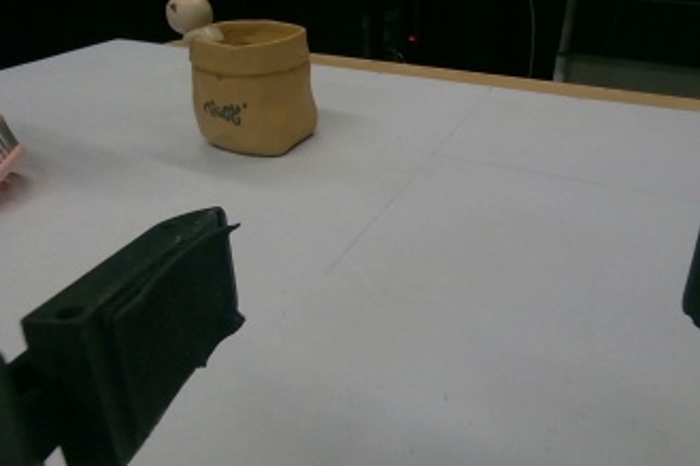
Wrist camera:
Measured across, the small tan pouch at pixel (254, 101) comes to 7.5 centimetres.
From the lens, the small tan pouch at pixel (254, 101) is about 29.9 centimetres away.
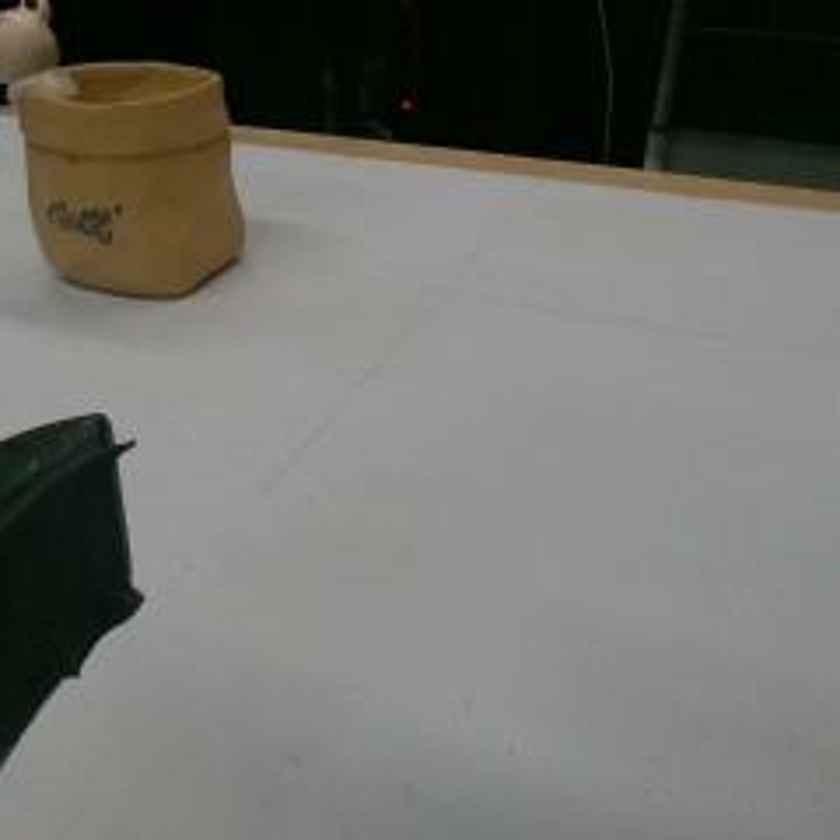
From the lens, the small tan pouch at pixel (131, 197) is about 28.4 centimetres away.
